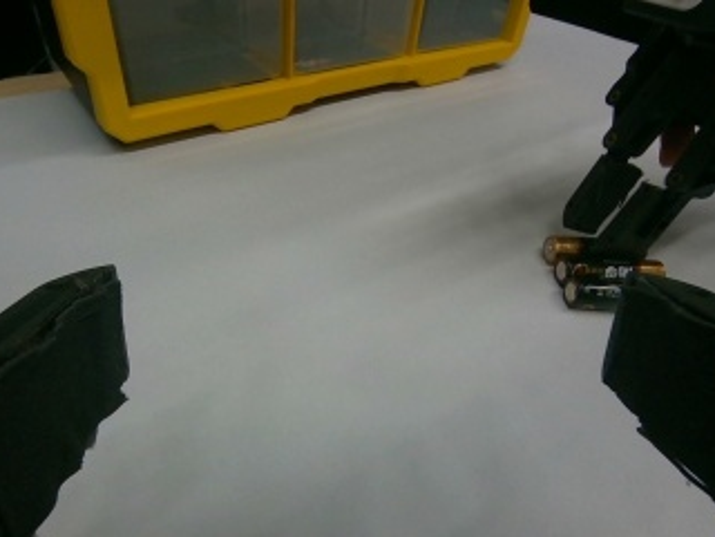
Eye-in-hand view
Who's closer to the camera, pixel (126,77) or the batteries at (604,278)?
A. pixel (126,77)
B. the batteries at (604,278)
B.

Check: pixel (412,506) nearer than 10cm to camera?
A. Yes
B. No
B.

For this image, determine the depth of pixel (410,222).
A. 28cm
B. 9cm
C. 5cm
D. 16cm
A.

How far is pixel (532,258) away from the batteries at (604,278)?
A. 4cm
B. 2cm
A.

Taking 60cm as the threshold, is pixel (532,258) beyond it from the camera?
A. No
B. Yes
A.

Which one is farther, camera-wise: pixel (687,95) or pixel (291,361)?
A. pixel (291,361)
B. pixel (687,95)
B.

Has pixel (148,229) got more than 40cm of space between it and the camera?
A. No
B. Yes
A.

Not the pixel distance, the real one: how far is pixel (412,506) from pixel (126,77)?
A. 15cm
B. 28cm
B.

